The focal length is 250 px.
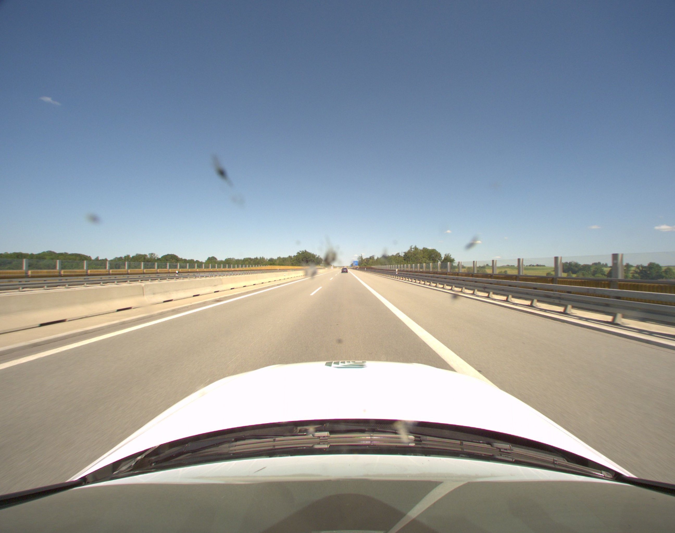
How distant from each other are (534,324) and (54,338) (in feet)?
36.4

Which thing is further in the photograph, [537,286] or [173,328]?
[537,286]

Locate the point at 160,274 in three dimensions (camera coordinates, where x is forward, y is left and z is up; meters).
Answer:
(30.27, 21.82, -1.08)

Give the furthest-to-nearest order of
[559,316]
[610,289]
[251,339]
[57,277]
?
[57,277]
[559,316]
[610,289]
[251,339]

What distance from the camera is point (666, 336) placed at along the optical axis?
491cm

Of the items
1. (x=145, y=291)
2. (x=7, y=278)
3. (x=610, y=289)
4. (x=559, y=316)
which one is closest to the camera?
(x=610, y=289)

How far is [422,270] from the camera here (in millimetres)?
25223

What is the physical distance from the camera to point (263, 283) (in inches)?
857

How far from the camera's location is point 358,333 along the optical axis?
229 inches

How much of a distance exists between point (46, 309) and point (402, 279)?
2490 centimetres

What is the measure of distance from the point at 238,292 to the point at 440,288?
12.7 m

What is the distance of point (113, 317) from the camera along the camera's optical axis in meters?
7.36

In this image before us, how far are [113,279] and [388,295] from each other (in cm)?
2480

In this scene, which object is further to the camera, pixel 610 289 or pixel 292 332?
pixel 610 289

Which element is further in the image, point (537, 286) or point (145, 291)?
point (145, 291)

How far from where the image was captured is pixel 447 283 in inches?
613

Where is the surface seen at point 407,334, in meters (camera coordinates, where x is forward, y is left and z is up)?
(5.71, -1.47, -1.56)

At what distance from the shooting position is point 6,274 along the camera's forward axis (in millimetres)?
16562

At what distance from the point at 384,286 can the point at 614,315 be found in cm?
1313

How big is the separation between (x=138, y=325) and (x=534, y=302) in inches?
489

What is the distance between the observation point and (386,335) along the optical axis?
5602 millimetres

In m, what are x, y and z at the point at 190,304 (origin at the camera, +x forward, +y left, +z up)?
(10.36, 6.22, -1.58)

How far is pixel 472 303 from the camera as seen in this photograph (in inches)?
396
